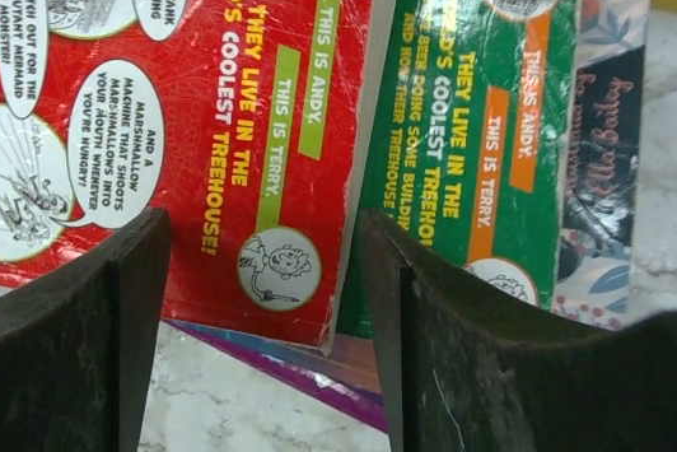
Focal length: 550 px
TCP approach offset of the book seen at (89, 26) (millimeters) ... 42
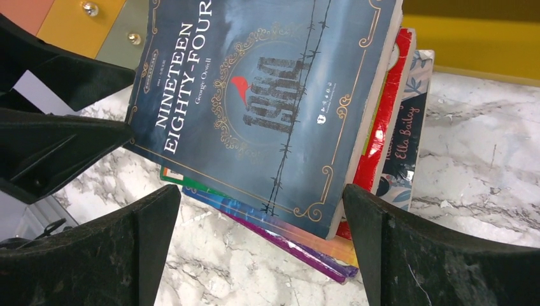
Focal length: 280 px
TCP approach offset of the red book seen at (383, 121) (millimeters) ... 34
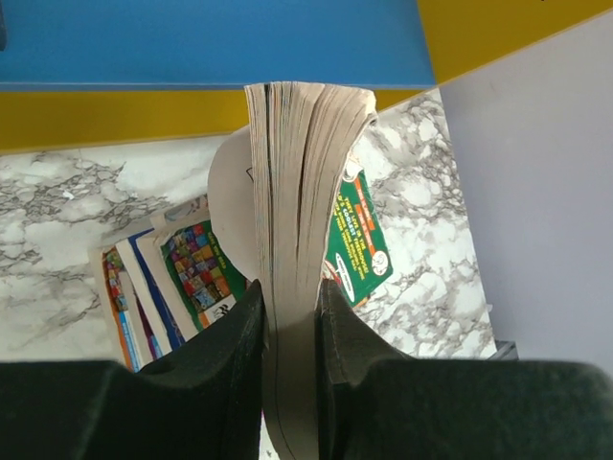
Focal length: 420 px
TCP approach offset of the blue cover seen at (105, 43) (millimeters) ... 167
